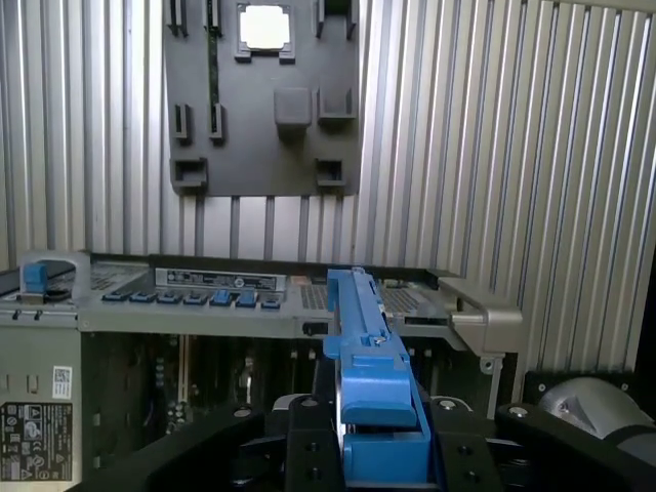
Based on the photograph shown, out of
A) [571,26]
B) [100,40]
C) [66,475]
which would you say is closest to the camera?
[66,475]

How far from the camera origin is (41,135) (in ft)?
1.39

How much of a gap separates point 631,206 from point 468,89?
10.48 inches

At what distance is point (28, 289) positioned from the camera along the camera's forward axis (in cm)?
28.9

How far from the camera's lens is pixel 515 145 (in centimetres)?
48.1

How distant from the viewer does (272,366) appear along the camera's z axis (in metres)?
0.46

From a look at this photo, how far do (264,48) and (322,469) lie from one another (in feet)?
1.42

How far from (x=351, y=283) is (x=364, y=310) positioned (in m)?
0.04

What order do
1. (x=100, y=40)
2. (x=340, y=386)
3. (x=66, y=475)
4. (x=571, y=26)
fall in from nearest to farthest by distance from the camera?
1. (x=340, y=386)
2. (x=66, y=475)
3. (x=100, y=40)
4. (x=571, y=26)

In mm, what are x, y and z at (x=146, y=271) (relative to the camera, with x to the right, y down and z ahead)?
(-192, 24, 416)

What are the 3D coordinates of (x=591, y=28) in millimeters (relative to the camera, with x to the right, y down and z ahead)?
(313, -263, 474)

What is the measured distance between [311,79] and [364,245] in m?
0.20

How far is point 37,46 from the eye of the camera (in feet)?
1.36

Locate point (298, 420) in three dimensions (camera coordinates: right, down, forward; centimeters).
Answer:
(-0.7, 4.1, 9.4)

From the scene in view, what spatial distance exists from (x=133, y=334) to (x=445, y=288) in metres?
0.32

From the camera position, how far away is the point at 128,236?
0.45m

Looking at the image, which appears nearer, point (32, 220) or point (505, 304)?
point (505, 304)

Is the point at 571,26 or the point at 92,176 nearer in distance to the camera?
the point at 92,176

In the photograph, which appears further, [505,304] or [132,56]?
[132,56]

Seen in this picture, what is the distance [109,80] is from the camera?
0.42 meters

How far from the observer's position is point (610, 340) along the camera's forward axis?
53.5 cm

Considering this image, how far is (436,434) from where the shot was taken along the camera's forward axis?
0.09m

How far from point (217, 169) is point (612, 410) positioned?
53.7cm
